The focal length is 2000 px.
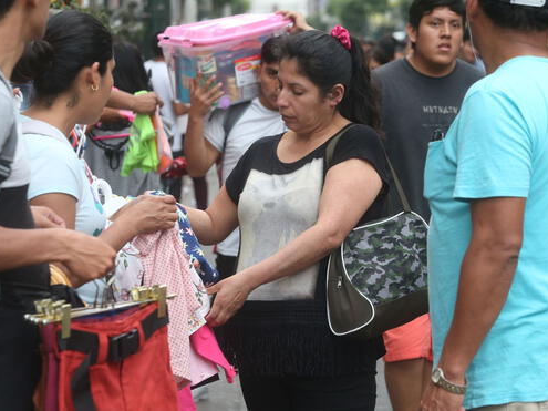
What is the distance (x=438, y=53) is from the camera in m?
10.9

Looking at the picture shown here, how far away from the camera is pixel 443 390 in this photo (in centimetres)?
526

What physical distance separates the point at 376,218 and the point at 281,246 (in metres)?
0.36

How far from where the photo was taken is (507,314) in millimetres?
5276

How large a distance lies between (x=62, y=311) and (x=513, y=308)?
1.24m

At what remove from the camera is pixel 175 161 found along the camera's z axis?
15.0 m

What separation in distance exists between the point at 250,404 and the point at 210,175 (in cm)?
2673

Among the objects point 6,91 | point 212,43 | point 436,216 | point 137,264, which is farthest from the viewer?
point 212,43

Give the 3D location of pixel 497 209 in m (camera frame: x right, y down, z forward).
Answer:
(0.56, 0.01, 5.05)

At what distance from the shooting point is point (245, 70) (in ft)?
34.6

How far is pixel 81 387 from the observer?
5048 millimetres

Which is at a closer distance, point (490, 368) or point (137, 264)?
point (490, 368)

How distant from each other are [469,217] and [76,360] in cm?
114

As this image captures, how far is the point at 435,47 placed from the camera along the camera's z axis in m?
11.0

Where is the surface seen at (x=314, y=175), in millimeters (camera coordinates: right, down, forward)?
(148, -108, 7223)

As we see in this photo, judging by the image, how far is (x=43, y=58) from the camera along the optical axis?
615 centimetres

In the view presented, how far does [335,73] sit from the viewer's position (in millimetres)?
7456

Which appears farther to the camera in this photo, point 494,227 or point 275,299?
point 275,299

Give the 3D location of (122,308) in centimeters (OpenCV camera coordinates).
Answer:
(-39, 26, 514)

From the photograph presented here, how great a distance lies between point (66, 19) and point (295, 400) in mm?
1800

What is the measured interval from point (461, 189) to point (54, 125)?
1.62m

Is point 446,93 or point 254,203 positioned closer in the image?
point 254,203

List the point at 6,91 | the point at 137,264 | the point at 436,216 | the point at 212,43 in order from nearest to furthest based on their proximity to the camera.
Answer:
the point at 6,91 → the point at 436,216 → the point at 137,264 → the point at 212,43
